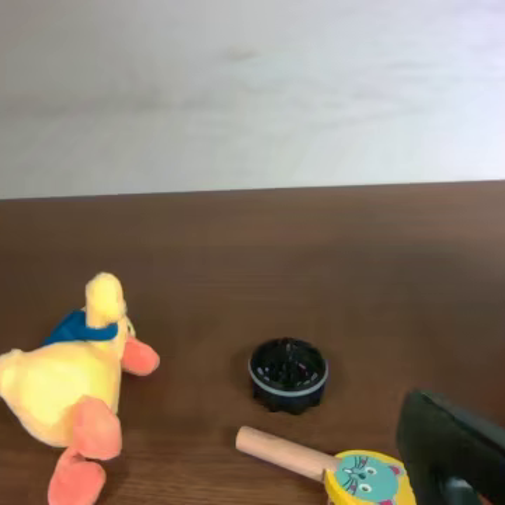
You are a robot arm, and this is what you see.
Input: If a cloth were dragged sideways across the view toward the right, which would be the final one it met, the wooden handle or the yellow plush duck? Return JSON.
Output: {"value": "the wooden handle"}
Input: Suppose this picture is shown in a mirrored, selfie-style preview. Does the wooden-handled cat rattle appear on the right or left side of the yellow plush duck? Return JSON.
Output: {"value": "left"}
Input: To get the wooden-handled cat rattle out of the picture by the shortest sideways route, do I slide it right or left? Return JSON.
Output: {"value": "right"}
